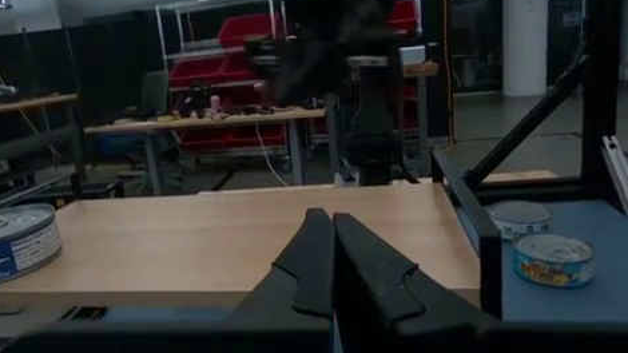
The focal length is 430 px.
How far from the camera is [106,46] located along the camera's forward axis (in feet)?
13.574

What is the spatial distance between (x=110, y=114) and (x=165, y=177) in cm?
70.9

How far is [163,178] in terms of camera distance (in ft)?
12.099

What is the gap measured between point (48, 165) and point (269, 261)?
4154 millimetres

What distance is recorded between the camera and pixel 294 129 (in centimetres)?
308.0

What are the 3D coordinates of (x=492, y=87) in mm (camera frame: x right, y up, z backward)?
(1969, 985, -4804)

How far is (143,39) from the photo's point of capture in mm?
4182

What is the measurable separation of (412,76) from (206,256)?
2530mm

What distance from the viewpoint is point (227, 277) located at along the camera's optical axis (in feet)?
0.888

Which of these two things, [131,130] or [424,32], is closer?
[131,130]

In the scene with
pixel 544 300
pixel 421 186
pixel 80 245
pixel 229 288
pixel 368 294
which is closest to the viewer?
pixel 368 294

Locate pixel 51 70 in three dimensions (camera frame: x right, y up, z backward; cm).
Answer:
(-263.2, 106.4, -418.6)

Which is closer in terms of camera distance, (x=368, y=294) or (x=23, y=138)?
(x=368, y=294)

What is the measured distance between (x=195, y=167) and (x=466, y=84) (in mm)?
3044

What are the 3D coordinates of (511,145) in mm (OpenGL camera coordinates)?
(323, 52, -718)

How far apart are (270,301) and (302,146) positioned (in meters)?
3.120

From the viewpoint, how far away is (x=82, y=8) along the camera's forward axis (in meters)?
4.424

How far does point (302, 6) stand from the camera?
44.5 cm

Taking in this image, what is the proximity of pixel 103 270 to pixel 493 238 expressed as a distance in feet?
0.820

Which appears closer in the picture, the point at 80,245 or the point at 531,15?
the point at 80,245

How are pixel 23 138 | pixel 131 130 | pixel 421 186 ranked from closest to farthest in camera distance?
pixel 421 186 < pixel 131 130 < pixel 23 138

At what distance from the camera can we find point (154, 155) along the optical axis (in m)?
3.422

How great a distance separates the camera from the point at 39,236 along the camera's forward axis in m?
0.323
